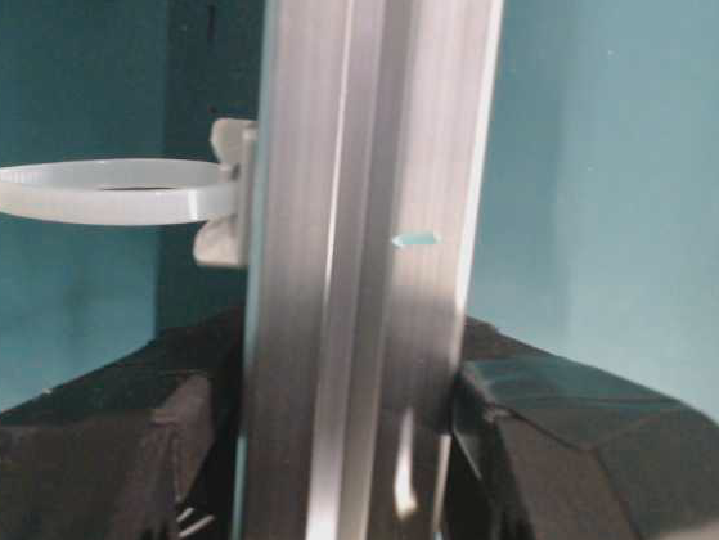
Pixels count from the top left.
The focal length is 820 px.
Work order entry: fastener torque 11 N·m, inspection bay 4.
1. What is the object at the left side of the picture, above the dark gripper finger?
It is a white loop resembling a cable tie, attached to a small pale mount.
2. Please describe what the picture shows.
The picture shows a long silver bar running vertically in front of a teal surface, with a white loop attached to its left side and dark gripper fingers at the bottom.
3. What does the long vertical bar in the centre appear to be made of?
Metal, possibly aluminium.
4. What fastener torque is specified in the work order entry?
11 N·m.
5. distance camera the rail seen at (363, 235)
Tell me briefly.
About 10.9 cm from the camera.
